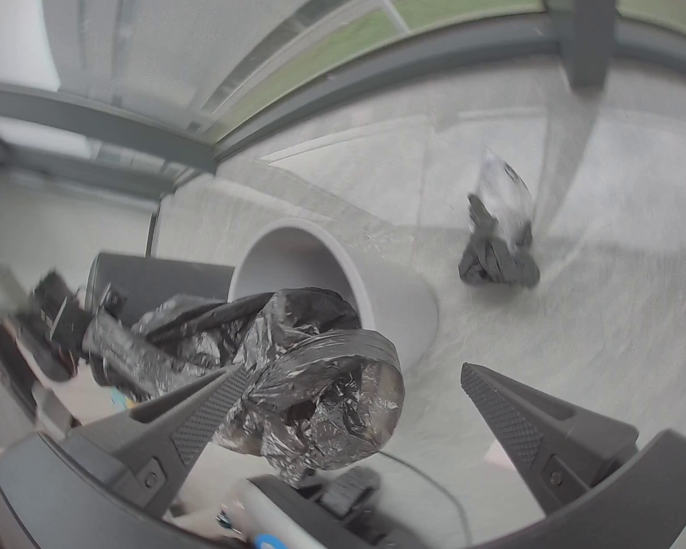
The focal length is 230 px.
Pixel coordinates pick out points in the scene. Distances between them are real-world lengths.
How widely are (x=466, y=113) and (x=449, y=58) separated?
119 millimetres

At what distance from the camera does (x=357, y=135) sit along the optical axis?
1.496 feet

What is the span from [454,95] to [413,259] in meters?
0.31

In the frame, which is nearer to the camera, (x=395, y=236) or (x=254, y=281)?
(x=254, y=281)

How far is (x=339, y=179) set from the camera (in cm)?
48.6

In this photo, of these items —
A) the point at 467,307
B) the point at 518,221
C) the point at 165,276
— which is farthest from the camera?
the point at 165,276

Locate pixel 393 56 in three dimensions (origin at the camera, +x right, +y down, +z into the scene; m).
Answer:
(0.102, -0.447, 0.339)

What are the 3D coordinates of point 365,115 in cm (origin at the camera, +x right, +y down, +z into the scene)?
(4.9, -35.7, 44.1)

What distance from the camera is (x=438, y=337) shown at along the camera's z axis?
34.3 cm

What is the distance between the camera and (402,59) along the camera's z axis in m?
0.33

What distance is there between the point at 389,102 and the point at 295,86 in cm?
33.8

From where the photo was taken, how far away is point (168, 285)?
0.44 metres

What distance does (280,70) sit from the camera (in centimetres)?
47.5

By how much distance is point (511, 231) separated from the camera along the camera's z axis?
0.23 metres

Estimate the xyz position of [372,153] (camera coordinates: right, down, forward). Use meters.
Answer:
(0.059, -0.248, 0.429)

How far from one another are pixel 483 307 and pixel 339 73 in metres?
0.60

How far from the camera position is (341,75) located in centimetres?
43.4

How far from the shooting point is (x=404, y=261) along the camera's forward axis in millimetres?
386

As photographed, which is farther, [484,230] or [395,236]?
[395,236]

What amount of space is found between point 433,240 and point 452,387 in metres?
0.24

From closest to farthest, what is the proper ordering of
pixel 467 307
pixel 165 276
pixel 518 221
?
1. pixel 518 221
2. pixel 467 307
3. pixel 165 276

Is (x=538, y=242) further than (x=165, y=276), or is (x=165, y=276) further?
(x=165, y=276)

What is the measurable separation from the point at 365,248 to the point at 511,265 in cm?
27.4
